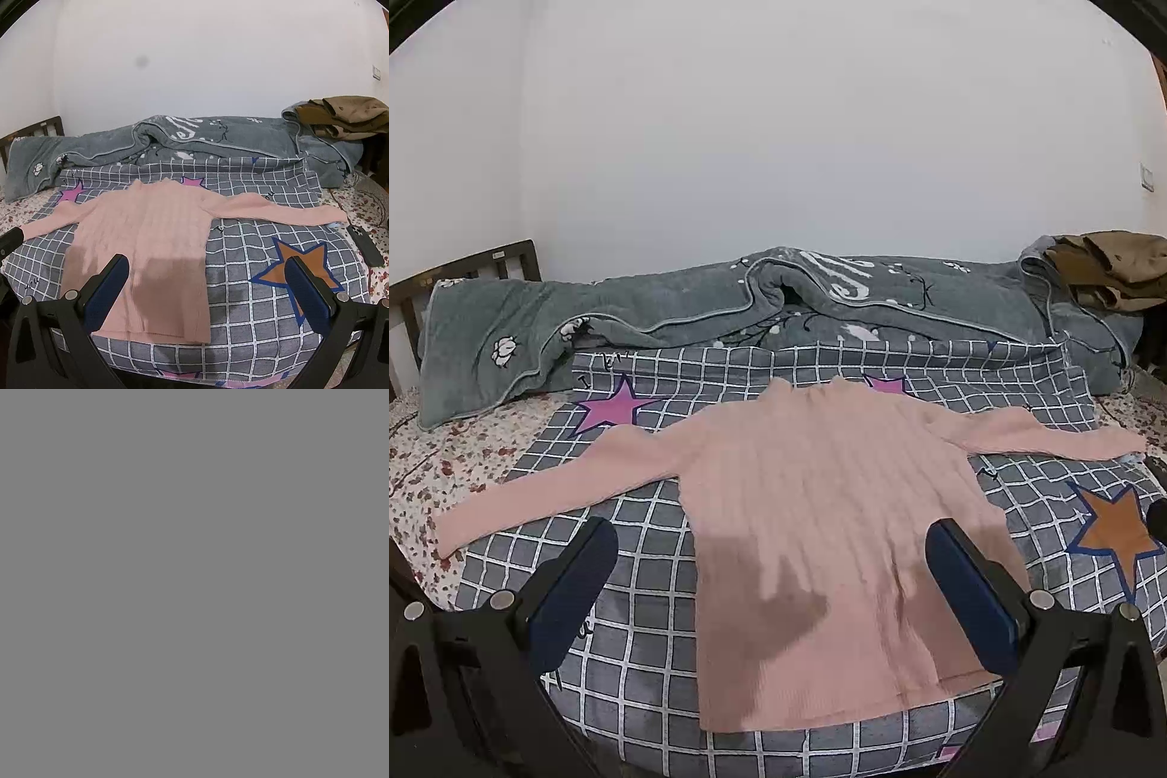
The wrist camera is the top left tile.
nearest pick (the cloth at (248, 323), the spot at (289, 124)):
The cloth at (248, 323)
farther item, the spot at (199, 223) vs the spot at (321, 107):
The spot at (321, 107)
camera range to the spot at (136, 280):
29.5 centimetres
